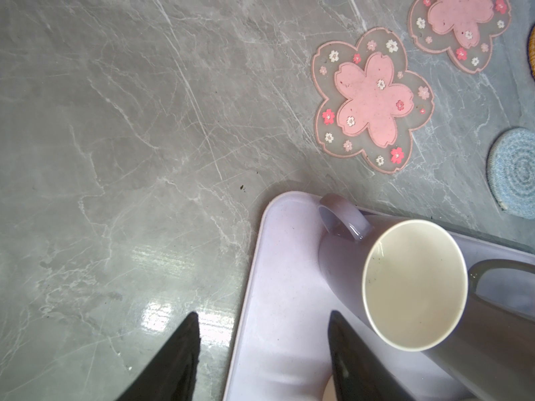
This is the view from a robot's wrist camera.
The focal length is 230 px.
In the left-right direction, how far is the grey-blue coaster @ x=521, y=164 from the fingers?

Right 32.7 cm

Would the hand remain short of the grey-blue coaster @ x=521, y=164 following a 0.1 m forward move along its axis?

Yes

